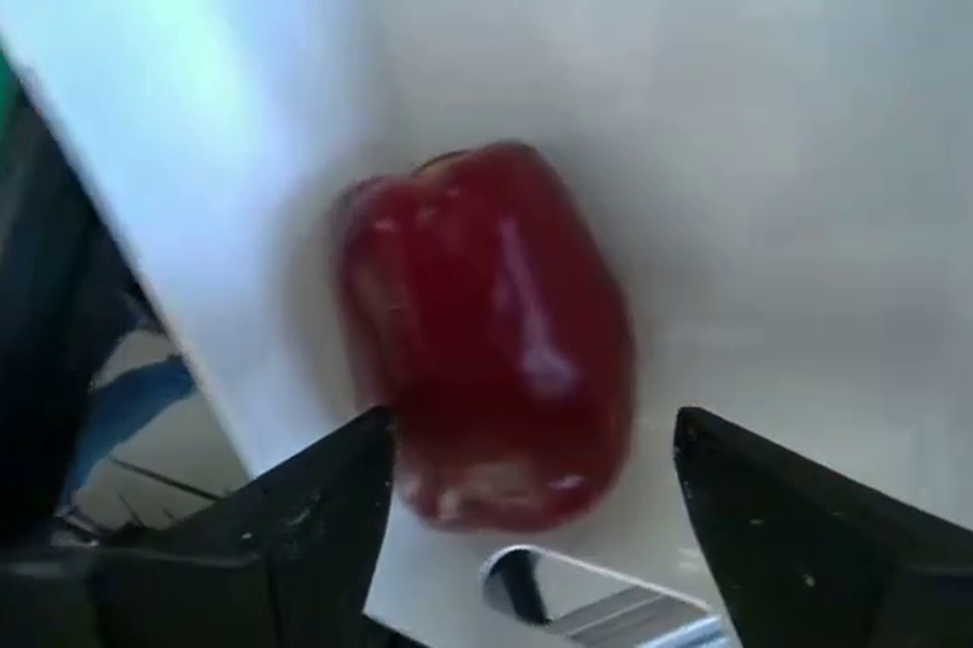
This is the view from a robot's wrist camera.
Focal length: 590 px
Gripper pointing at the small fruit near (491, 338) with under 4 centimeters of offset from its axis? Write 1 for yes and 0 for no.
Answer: 1
